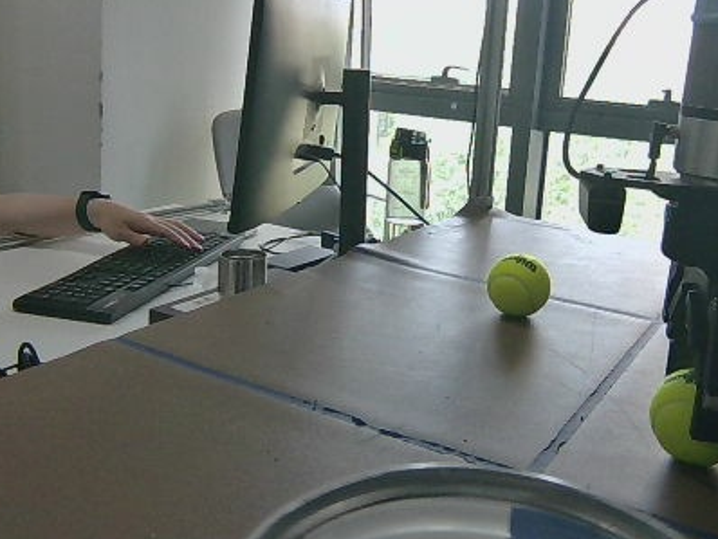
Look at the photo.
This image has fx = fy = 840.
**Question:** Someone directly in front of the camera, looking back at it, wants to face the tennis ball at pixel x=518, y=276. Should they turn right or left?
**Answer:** Left

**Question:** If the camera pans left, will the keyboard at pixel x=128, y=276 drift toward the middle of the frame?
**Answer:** Yes

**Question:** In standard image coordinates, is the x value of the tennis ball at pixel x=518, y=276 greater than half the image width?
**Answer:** Yes

